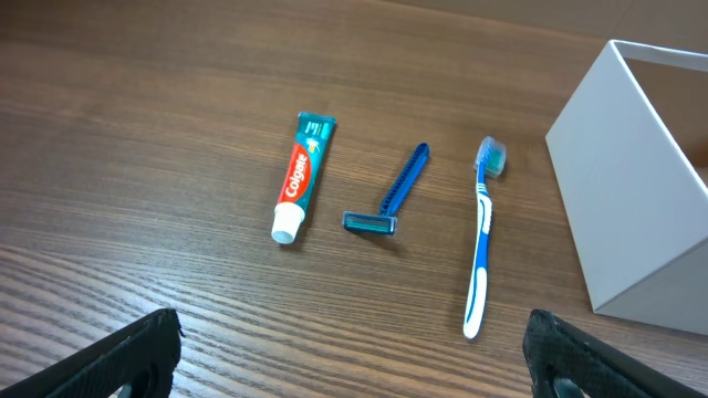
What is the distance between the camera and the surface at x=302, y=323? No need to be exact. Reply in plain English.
Maybe 0.22m.
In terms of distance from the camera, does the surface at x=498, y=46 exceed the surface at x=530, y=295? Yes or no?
Yes
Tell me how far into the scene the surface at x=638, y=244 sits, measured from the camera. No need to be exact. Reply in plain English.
About 0.21m from the camera.
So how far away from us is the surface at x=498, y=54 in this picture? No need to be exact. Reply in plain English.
Looks like 0.47m.
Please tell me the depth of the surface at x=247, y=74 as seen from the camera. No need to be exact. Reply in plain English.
Maybe 0.38m.
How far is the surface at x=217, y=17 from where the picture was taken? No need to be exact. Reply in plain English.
Roughly 0.46m.
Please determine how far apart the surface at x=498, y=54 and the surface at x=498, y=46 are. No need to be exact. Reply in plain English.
About 0.02m, straight-line.
